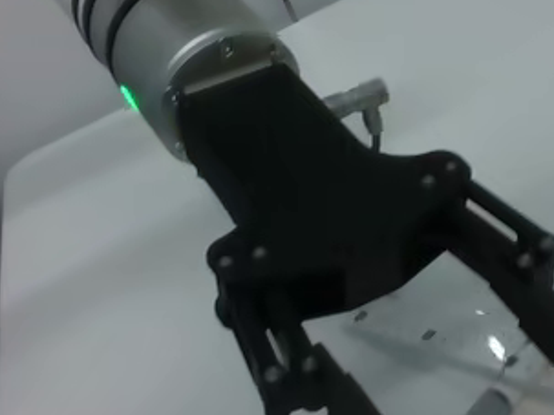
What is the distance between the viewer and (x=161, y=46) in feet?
1.191

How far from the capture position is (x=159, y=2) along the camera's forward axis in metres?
0.374

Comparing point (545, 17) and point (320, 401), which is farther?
point (545, 17)

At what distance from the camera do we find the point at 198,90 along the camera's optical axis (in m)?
0.355

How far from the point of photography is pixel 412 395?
437mm

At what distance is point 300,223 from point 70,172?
18.62 inches

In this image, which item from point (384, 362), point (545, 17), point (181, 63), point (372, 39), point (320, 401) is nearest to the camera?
point (320, 401)

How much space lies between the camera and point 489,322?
0.447 m

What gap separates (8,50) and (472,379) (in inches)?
20.26

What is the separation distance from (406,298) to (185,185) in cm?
23.2

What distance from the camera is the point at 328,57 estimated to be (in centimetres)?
75.4

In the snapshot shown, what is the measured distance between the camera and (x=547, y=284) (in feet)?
1.098

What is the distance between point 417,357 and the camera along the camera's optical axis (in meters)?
0.454

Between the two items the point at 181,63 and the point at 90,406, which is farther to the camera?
the point at 90,406

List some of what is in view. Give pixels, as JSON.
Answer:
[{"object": "clear ruler", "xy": [549, 375]}]

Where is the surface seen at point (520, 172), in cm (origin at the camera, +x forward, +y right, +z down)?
(53.6, 11.9, -1.7)

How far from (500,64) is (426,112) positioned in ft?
0.179

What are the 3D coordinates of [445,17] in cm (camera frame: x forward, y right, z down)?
(72.7, 11.2, -12.7)
